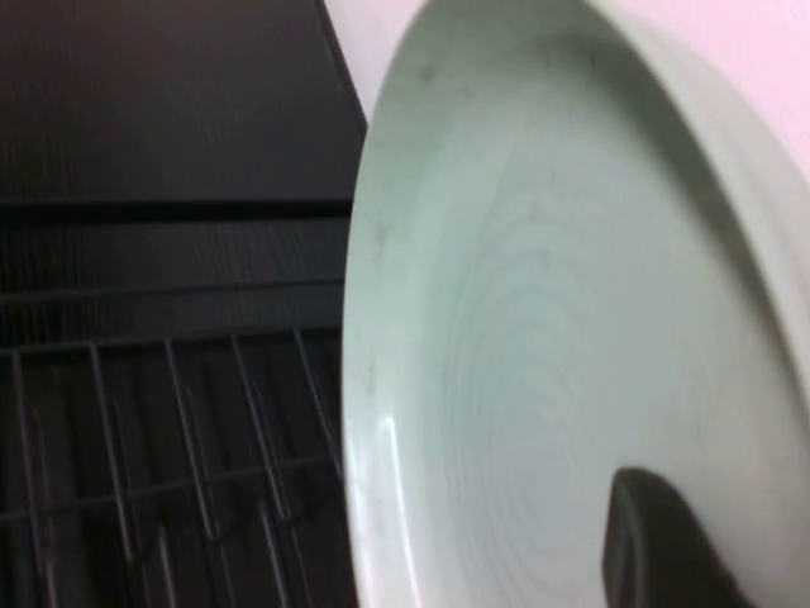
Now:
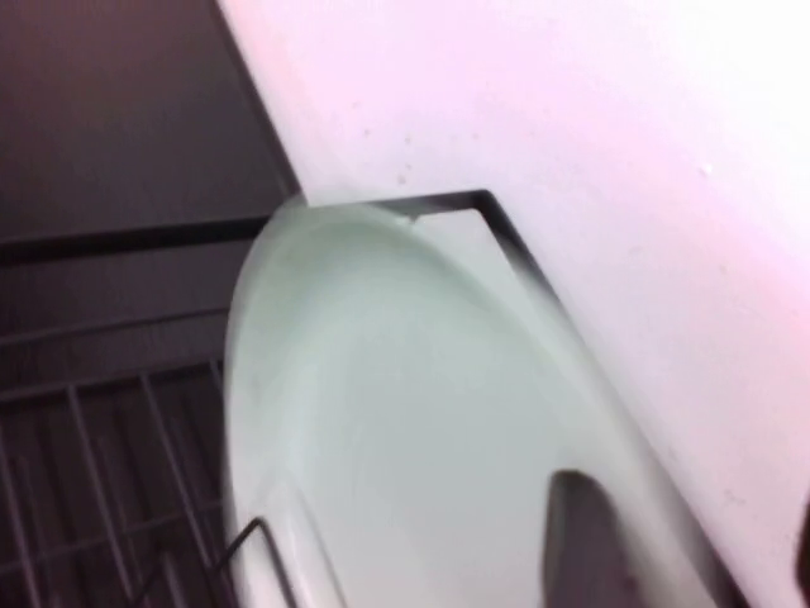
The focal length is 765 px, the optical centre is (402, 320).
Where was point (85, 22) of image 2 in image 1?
out of view
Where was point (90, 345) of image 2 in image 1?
[183, 303]
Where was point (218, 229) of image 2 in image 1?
[305, 205]
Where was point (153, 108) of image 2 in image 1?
[252, 83]
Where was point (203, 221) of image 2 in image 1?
[291, 195]
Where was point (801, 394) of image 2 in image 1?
out of view
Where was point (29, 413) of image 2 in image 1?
[126, 361]
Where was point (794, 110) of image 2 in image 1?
out of view
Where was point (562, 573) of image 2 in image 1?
on the gripper
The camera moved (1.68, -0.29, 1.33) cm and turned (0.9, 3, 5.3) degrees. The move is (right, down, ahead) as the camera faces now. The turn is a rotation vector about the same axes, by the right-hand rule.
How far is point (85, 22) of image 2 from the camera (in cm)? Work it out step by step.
In image 1: out of view, so can't triangulate
Depth by eye: about 45.3 cm
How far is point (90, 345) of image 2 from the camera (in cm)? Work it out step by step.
In image 1: (183, 303)
Lens distortion: small
With the camera's turn undone = (183, 303) rotated by (-0.9, -3, -5.3) degrees = (139, 337)
Disparity in x = 139 - 90 = 49 px
Pixels from centre = 139 - 402 = -263 px
Depth = (focal length * move right - pixels from centre * move ahead) / disparity = (765 * 1.68 - (-263) * 1.33) / 49 = (1285.2 - (-349.79)) / 49 = 1634.99 / 49 = 33.4 cm
